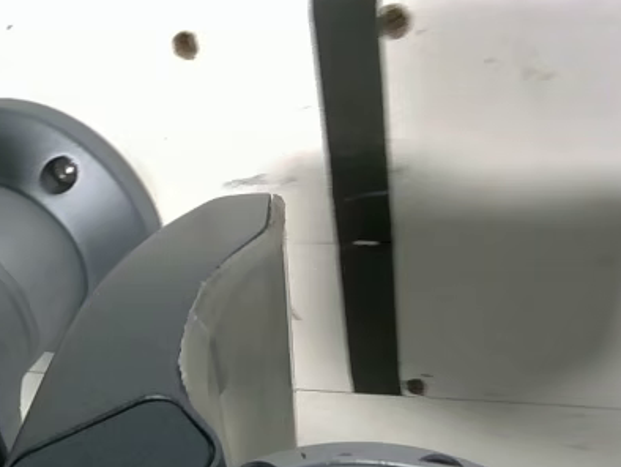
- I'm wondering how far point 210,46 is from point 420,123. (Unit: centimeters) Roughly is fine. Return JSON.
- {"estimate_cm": 7}
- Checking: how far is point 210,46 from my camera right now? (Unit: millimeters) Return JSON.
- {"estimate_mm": 191}
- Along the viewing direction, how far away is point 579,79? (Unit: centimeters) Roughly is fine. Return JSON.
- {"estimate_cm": 18}
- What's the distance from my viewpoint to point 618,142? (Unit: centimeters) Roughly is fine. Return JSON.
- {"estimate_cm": 18}
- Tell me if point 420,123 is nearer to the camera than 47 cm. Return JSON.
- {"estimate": true}
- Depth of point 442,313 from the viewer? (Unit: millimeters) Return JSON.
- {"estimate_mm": 222}
